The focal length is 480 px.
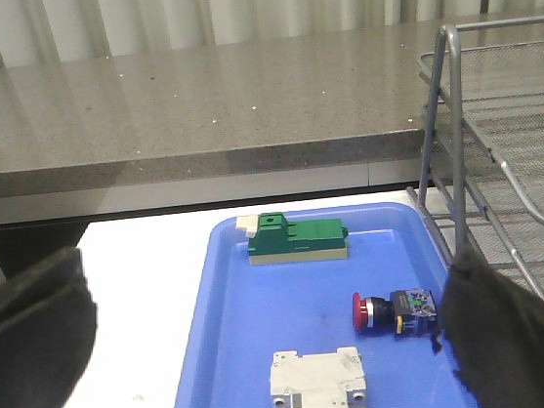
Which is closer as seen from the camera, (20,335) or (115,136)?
(20,335)

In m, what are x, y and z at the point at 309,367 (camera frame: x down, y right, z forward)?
(0.135, 0.031, 0.407)

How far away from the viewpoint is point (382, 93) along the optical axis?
0.767 m

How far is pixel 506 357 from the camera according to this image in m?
0.081

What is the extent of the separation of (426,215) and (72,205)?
19.59 inches

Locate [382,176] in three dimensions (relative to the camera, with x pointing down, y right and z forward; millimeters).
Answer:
(-40, 158, 685)

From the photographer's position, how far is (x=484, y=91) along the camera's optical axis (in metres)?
0.562

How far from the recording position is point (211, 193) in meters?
0.702

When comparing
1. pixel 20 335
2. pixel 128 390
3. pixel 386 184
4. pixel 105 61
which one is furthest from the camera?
pixel 105 61

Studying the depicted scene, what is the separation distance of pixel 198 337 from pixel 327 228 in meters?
0.202

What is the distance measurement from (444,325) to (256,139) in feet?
1.932

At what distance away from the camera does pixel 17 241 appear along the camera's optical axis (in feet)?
2.440

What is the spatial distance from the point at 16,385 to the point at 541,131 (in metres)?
0.507

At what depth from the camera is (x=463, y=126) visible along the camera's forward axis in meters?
0.435

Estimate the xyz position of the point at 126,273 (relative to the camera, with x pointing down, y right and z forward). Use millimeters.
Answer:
(87, -181, 606)

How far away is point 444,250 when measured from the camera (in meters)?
0.531

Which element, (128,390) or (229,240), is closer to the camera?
(128,390)

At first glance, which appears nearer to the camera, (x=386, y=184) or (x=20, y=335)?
(x=20, y=335)

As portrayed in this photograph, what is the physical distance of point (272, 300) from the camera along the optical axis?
531 millimetres

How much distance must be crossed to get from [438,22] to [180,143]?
0.760 meters

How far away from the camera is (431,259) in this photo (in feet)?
1.692

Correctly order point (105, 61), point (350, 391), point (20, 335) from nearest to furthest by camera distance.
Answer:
point (20, 335)
point (350, 391)
point (105, 61)

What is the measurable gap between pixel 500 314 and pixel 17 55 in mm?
1378
